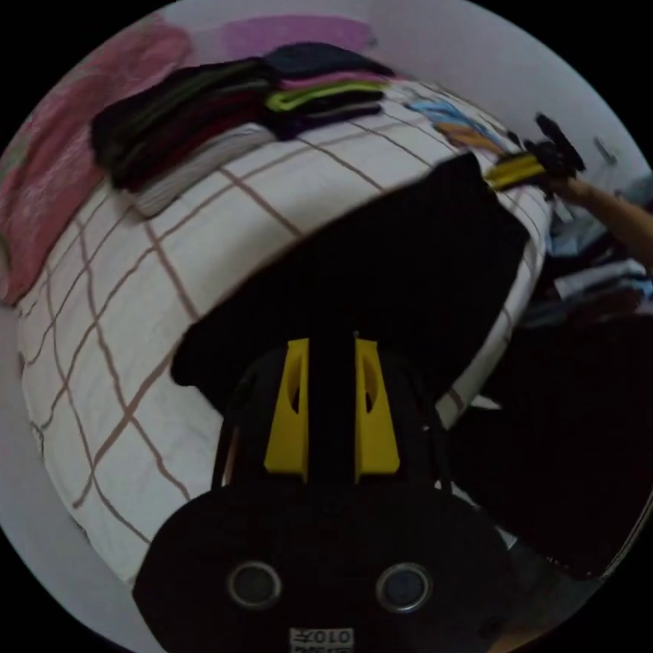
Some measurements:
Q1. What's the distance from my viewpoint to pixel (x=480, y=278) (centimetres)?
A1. 31.8 cm.

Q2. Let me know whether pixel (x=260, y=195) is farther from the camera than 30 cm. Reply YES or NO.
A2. YES.

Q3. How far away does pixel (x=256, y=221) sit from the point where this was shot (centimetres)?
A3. 34.4 cm.

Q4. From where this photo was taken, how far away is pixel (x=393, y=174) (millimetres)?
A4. 403 mm.

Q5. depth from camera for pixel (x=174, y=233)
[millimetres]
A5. 335 mm.

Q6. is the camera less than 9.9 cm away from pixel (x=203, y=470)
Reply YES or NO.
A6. NO.

